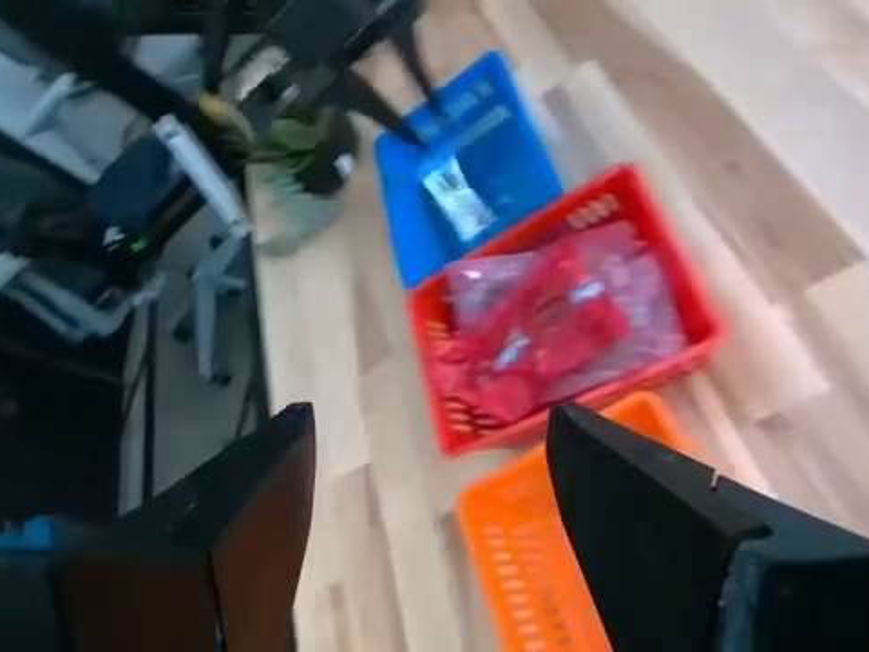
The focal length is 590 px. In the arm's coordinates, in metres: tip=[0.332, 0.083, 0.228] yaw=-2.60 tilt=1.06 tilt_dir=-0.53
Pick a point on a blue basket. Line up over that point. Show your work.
Blue basket: pixel (491, 136)
Going straight down, the gripper lands at: (746, 567)
Error right in the picture ≈ -0.086 m
Error up in the picture ≈ 0.314 m
Picture right, in the arm's axes = (cos(yaw), sin(yaw)) = (cos(-2.60), sin(-2.60)) = (-0.857, -0.516)
Picture up, in the arm's axes = (-sin(yaw), cos(yaw)) = (0.516, -0.857)
Move = error right × picture right + error up × picture up = -0.086 × (-0.857, -0.516) + 0.314 × (0.516, -0.857) = (0.236, -0.225) m
Target = tip + move = (0.332, 0.083) + (0.236, -0.225) = (0.568, -0.142) m
Distance to move = √(0.236² + (-0.225)²) = 0.326 m
Lined up before the move (within 0.02 m)? 0.326 ≥ 0.02, so no
